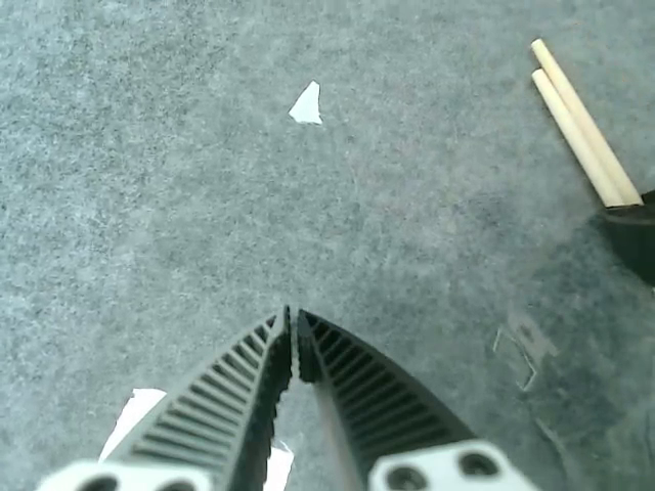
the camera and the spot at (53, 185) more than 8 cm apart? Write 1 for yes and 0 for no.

1

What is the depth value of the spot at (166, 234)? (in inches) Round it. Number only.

7

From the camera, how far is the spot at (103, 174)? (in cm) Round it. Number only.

20

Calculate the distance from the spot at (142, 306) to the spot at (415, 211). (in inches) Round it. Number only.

4

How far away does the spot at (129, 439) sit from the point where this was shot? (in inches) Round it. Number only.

3

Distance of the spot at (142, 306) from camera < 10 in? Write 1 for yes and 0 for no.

1

